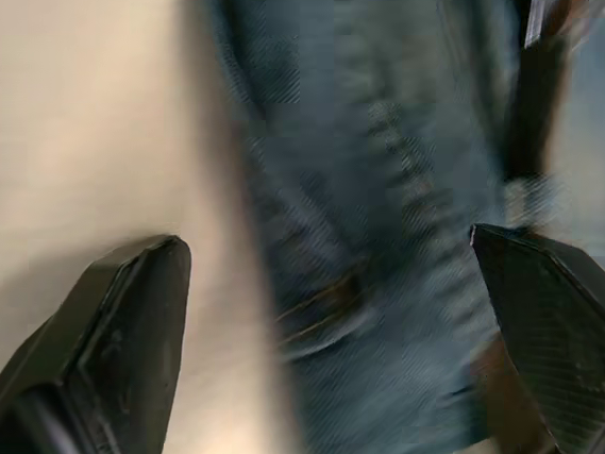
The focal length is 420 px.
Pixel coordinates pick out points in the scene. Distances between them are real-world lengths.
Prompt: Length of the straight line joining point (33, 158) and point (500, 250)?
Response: 10.1 cm.

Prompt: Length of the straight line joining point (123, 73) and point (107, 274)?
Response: 5.6 cm.

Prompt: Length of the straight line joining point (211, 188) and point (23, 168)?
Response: 4.0 cm.

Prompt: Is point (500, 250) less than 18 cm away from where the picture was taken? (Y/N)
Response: Y.

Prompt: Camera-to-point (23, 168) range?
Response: 8.5 cm.

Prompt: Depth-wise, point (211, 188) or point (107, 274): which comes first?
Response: Point (107, 274).

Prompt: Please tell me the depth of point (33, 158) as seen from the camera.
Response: 8.7 cm.

